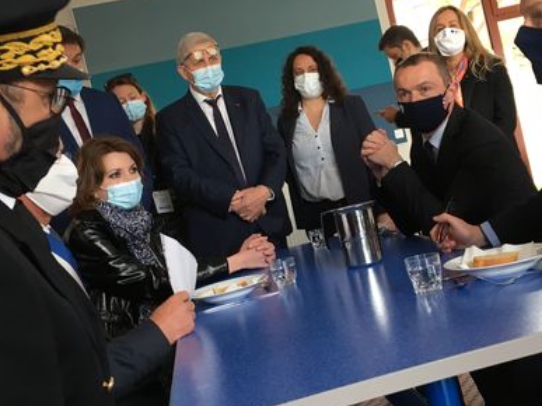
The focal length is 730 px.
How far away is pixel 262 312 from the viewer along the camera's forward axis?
1711 mm

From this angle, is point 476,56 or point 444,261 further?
point 476,56

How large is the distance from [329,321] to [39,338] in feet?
2.41

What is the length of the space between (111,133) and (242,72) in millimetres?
3372

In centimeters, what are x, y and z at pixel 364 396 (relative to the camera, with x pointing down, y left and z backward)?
(28, -13, -104)

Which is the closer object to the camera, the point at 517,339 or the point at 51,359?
the point at 51,359

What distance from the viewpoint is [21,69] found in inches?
39.6

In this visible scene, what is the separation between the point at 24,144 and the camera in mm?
1054

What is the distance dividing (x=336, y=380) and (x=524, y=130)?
645cm

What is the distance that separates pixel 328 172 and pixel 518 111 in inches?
166

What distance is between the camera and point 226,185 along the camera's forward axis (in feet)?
10.5

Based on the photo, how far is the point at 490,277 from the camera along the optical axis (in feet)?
4.75

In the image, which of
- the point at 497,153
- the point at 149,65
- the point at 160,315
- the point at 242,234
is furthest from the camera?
the point at 149,65

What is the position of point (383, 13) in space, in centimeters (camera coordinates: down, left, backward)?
(-179, -105, -675)

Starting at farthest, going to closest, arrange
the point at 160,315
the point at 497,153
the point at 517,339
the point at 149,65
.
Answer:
the point at 149,65 > the point at 497,153 > the point at 160,315 > the point at 517,339

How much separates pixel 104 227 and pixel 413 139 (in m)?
1.15

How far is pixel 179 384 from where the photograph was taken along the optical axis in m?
1.28

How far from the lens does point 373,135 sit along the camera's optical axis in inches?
91.3

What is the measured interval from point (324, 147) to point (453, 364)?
7.94 feet

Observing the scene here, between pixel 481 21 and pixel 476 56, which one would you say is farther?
pixel 481 21

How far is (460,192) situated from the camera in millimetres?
2193

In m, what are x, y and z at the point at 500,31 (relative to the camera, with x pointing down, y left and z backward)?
(-1.67, -2.24, -6.92)

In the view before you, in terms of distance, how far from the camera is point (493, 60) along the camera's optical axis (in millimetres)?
3729
